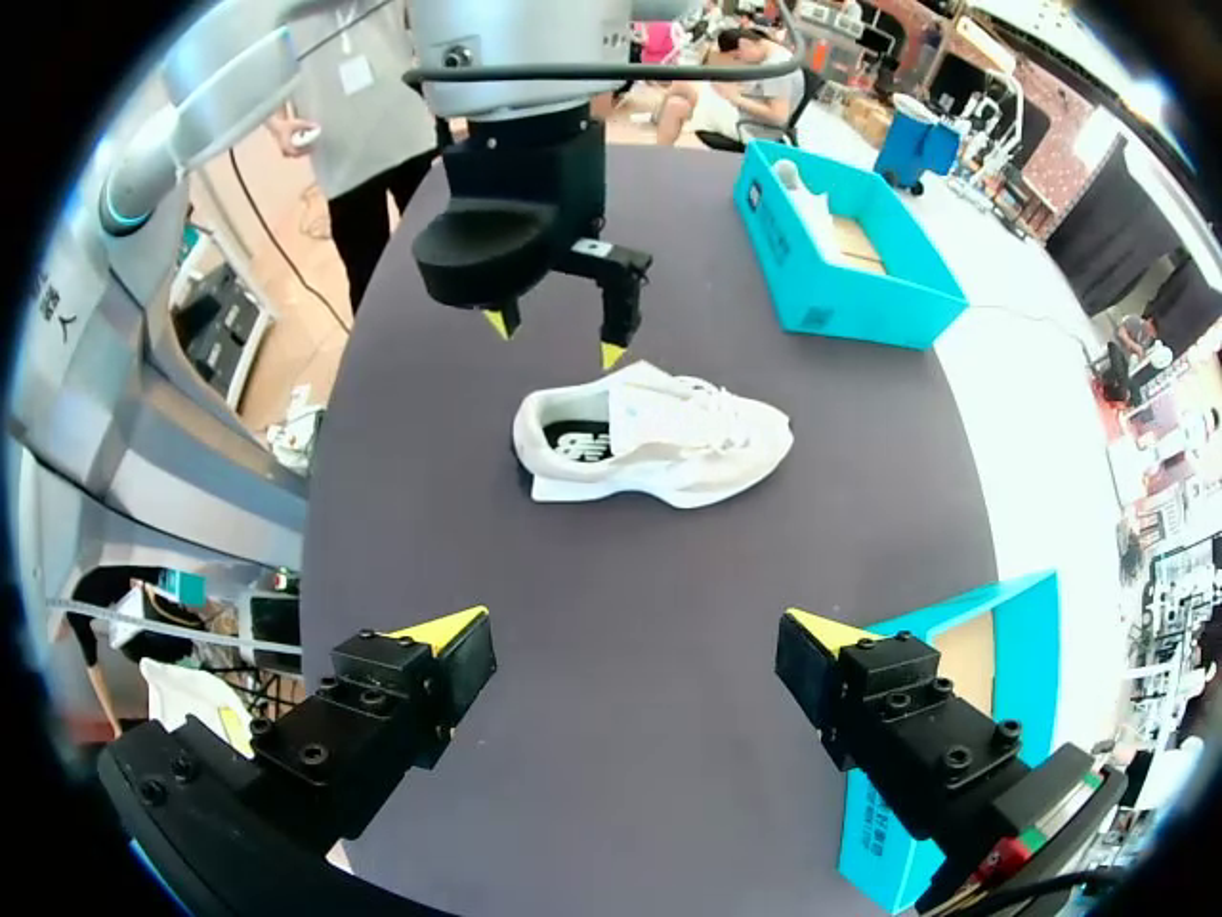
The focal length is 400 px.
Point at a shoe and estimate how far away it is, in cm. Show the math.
Pixel: (652, 434)
Edge pixels: (650, 496), (655, 366)
Apparent size = sqrt((655 - 650)^2 + (496 - 366)^2) = 130 px
Physical size: about 12.5 cm
Depth = focal length * physical size / apparent size = 400 * 12.5 / 130 = 38.5 cm
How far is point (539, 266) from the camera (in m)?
0.17
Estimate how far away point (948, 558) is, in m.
0.43
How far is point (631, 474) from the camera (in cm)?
36.3
